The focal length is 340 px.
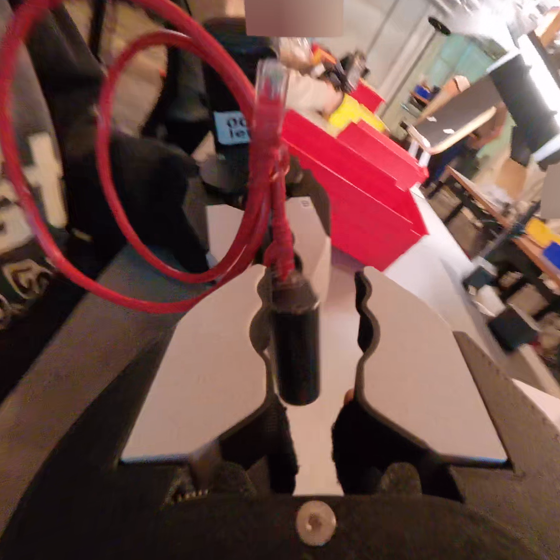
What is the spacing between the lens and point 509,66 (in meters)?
0.748

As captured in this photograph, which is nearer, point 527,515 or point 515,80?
point 527,515

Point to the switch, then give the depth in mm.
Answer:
(296,346), 147 mm

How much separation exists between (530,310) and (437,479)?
3.395 m

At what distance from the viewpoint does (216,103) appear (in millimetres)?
227

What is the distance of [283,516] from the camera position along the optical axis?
0.163ft

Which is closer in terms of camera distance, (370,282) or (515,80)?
(370,282)

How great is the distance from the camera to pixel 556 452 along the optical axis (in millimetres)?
57

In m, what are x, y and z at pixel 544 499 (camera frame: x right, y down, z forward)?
(0.045, 0.037, 0.051)

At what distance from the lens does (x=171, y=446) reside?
2.58 inches

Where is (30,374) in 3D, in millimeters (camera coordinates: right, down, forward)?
(-145, 56, 215)

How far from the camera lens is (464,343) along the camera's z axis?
0.085 m

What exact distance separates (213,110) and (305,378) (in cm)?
18.4

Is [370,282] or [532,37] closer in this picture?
[370,282]

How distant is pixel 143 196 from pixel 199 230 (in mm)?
153

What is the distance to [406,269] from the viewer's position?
63.4 cm

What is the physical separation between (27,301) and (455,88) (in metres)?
4.429

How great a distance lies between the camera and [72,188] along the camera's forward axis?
34.1 cm
